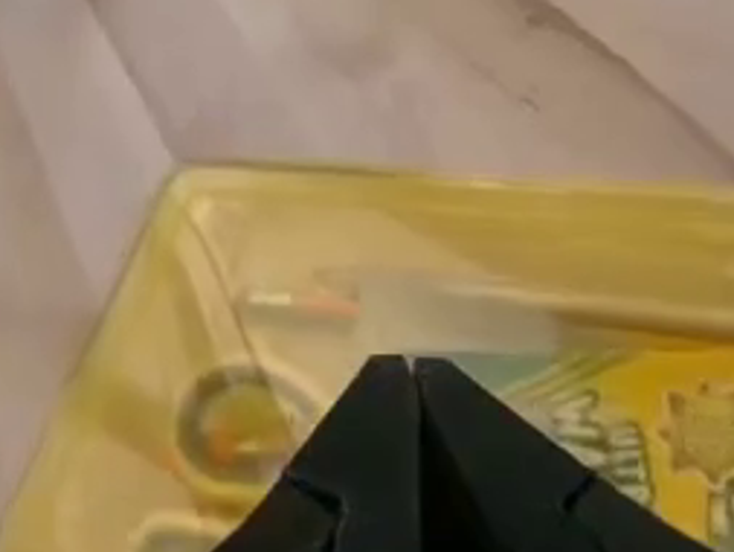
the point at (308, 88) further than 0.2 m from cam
Yes
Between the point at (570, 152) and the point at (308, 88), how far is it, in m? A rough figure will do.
0.10 m
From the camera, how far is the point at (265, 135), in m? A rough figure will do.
0.33 m
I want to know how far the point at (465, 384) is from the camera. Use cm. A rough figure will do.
10 cm
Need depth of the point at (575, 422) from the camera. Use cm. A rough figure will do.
20 cm
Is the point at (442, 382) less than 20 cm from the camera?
Yes
